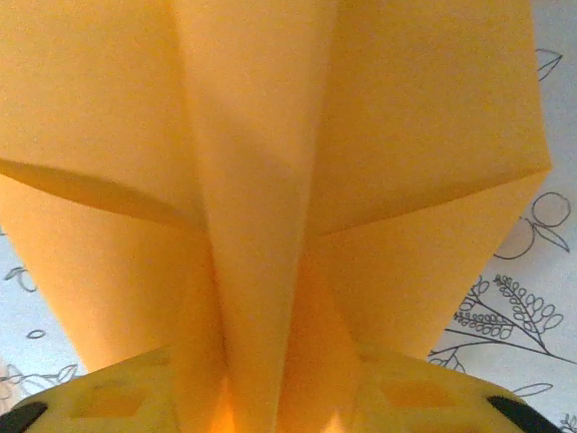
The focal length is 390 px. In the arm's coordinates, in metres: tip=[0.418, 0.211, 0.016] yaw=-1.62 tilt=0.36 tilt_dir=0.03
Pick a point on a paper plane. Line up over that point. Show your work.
Paper plane: pixel (256, 168)
Going straight down, the gripper lands at: (264, 357)
Gap right in the picture ≈ -0.001 m
Gap up in the picture ≈ 0.045 m
Picture right, in the arm's axes = (cos(yaw), sin(yaw)) = (cos(-1.62), sin(-1.62)) = (-0.049, -0.999)
Picture up, in the arm's axes = (-sin(yaw), cos(yaw)) = (0.999, -0.049)
Move = gap right × picture right + gap up × picture up = -0.001 × (-0.049, -0.999) + 0.045 × (0.999, -0.049) = (0.045, -0.001) m
Target = tip + move = (0.418, 0.211) + (0.045, -0.001) = (0.463, 0.210) m
Length of the move = √(0.045² + (-0.001)²) = 0.045 m
Lined up already (within 0.02 m)? 0.045 ≥ 0.02, so no
